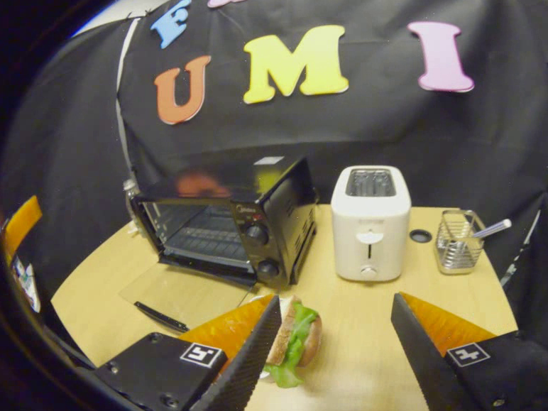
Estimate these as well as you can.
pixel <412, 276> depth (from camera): 12.6 inches
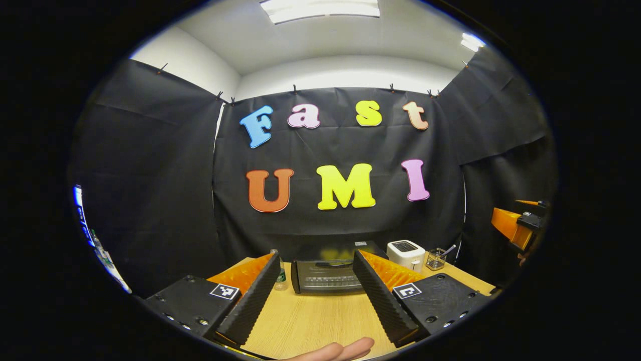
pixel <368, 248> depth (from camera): 20.4 inches
